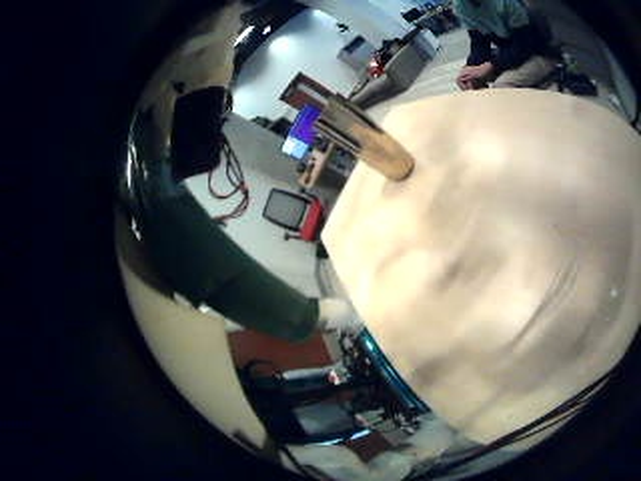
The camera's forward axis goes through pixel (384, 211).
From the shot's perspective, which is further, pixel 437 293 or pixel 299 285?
pixel 299 285

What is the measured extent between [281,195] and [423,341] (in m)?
1.98

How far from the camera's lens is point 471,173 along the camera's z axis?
293 mm

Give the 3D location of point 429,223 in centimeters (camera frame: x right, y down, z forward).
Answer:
(10.1, 2.6, 32.8)

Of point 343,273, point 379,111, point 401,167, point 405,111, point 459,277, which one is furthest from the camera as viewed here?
point 379,111

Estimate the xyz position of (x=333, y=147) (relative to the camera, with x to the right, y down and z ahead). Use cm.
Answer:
(-44.1, -55.5, 119.6)

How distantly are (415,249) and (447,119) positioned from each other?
1.284ft

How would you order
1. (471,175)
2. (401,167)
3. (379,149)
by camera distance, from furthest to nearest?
1. (401,167)
2. (379,149)
3. (471,175)

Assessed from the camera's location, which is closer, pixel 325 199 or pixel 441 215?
pixel 441 215

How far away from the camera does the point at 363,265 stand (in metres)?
0.43

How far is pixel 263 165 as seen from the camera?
6.397 feet

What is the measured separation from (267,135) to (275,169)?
0.58 m

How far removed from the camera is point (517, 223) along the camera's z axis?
0.20 m

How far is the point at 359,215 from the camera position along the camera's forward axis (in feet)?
1.76

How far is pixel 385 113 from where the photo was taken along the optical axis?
7.911 feet

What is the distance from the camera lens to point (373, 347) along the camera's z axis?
0.36m

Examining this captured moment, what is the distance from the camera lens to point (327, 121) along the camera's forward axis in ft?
0.89

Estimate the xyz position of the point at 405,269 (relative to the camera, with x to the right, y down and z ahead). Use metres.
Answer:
(0.048, 0.132, 0.329)

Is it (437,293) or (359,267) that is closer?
(437,293)

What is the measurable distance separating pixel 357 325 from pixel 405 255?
0.29m

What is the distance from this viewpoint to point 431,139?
412 mm

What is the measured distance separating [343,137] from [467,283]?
383 mm

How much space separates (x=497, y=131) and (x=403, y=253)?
14.45 inches
